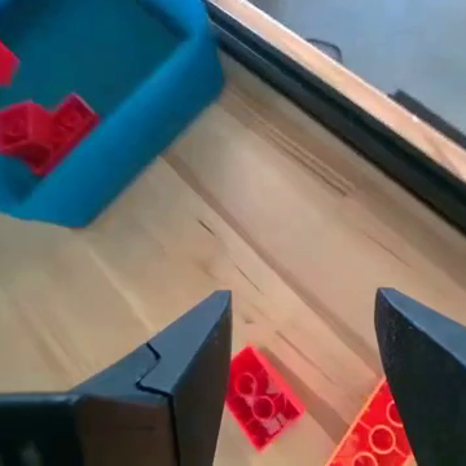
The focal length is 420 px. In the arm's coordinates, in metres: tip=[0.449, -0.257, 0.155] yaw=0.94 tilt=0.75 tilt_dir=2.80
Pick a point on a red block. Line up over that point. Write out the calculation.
Red block: pixel (264, 405)
Going straight down, the gripper lands at: (350, 352)
Gap right in the image ≈ -0.047 m
Gap up in the image ≈ -0.029 m
Image right, in the arm's axes = (cos(yaw), sin(yaw)) = (cos(0.94), sin(0.94)) = (0.590, 0.808)
Image up, in the arm's axes = (-sin(yaw), cos(yaw)) = (-0.808, 0.590)
Move = gap right * image right + gap up * image up = -0.047 * (0.590, 0.808) + (-0.029) * (-0.808, 0.590) = (-0.004, -0.055) m
Target = tip + move = (0.449, -0.257) + (-0.004, -0.055) = (0.445, -0.312) m
Distance to move = sqrt((-0.004)^2 + (-0.055)^2) = 0.055 m
Already lined up (within 0.02 m)? 0.055 >= 0.02, so no
